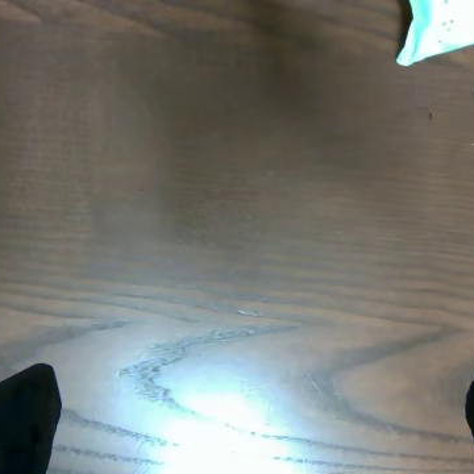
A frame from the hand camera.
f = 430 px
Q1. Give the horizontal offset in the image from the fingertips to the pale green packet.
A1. Right by 0.13 metres

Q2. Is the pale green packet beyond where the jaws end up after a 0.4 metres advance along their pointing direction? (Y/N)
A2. N

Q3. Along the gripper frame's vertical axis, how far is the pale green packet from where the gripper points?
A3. Up by 0.08 metres

